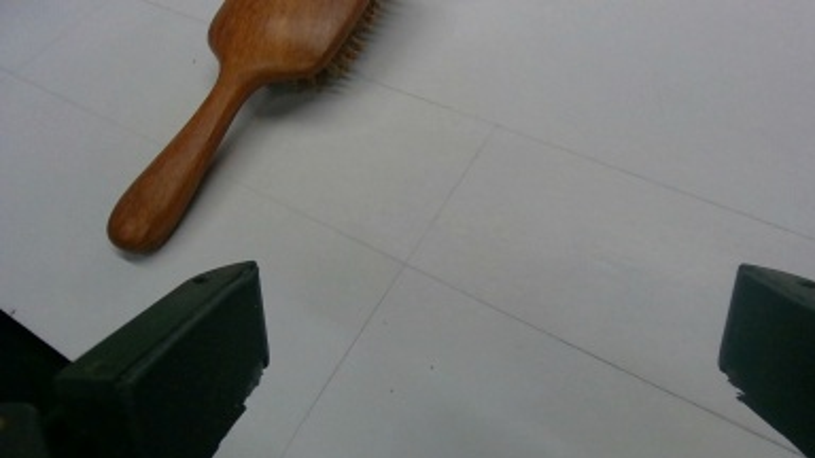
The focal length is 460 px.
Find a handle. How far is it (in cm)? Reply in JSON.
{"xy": [147, 213], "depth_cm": 21.7}
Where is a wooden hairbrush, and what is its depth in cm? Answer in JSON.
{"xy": [279, 39], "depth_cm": 23.5}
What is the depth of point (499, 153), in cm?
23.8
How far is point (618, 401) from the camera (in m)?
0.18
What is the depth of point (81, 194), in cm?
24.8
